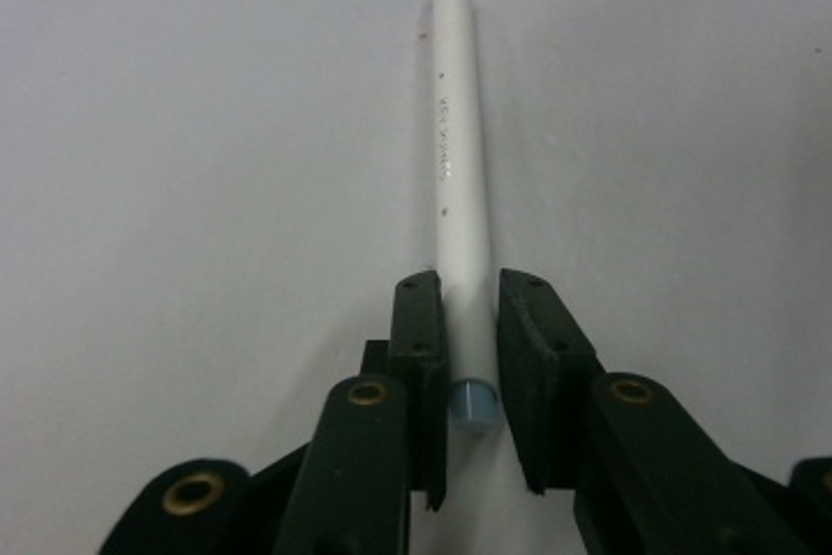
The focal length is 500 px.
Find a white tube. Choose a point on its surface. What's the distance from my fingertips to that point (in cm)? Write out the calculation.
Where the fingertips would meet: at (470, 311), depth ≈ 11.4 cm
White tube: at (463, 213), depth ≈ 10.6 cm
Ahead = object depth − fingertip depth = 10.6 − 11.4 = -0.8 cm
Right of the fingertips ≈ -0.2 cm
Down from the fingertips ≈ -2.1 cm
Distance = √(ahead² + right² + down²) = √((-0.8)² + (-0.2)² + (-2.1)²) = 2.3 cm
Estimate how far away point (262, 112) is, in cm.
15.5
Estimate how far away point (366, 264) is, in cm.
13.0
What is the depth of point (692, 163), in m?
0.15
